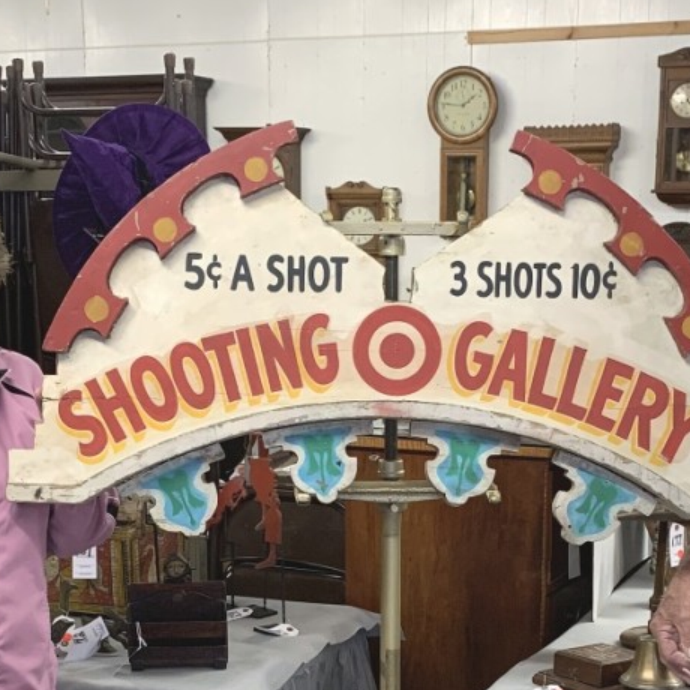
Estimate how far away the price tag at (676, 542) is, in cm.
220.9
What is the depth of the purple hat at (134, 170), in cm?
169.2
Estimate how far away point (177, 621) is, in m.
2.13
